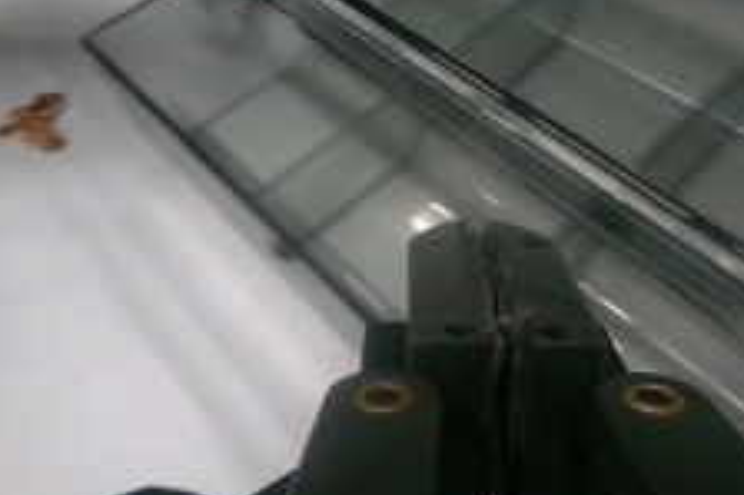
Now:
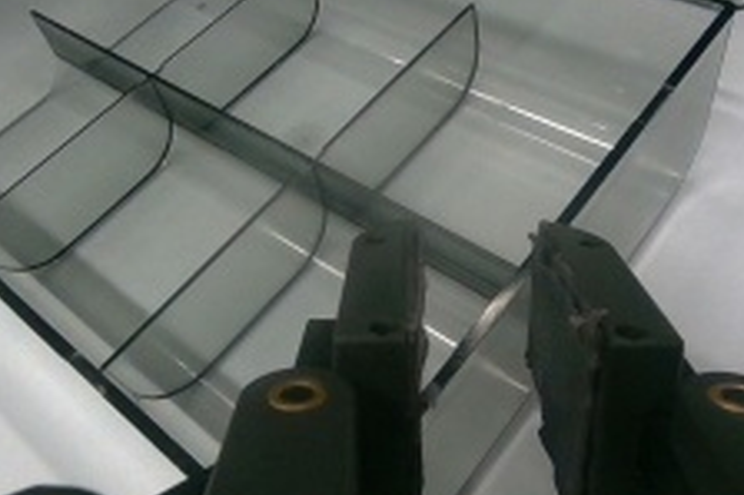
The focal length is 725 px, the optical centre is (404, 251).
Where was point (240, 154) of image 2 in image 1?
[497, 161]
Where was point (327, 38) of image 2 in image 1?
[579, 52]
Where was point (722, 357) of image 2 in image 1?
out of view
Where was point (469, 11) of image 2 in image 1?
out of view
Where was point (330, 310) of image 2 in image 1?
hidden
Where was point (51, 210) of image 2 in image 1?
[309, 191]
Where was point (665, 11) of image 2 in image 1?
out of view
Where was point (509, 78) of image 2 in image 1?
out of view
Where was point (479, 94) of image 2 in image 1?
out of view
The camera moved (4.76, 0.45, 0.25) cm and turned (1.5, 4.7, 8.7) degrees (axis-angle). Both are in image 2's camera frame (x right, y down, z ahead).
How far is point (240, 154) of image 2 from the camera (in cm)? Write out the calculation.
In image 1: (497, 161)
Lens distortion: small
Corrected for the turn = (497, 161) rotated by (-1.5, -4.7, -8.7) degrees = (424, 172)
Disparity in x = 424 − 240 = 184 px
Pixels from centre = 424 − 404 = 20 px
Depth = (focal length × move right − pixels from centre × move ahead) / disparity = (725 × 4.76 − 20 × 0.25) / 184 = (3451 − 5) / 184 = 3446 / 184 = 18.7 cm
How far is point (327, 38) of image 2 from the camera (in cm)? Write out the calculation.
In image 1: (579, 52)
Lens distortion: small
Corrected for the turn = (579, 52) rotated by (-1.5, -4.7, -8.7) degrees = (487, 56)
Disparity in x = 487 − 327 = 160 px
Pixels from centre = 487 − 404 = 83 px
Depth = (focal length × move right − pixels from centre × move ahead) / disparity = (725 × 4.76 − 83 × 0.25) / 160 = (3451 − 20.75) / 160 = 3430.25 / 160 = 21.4 cm
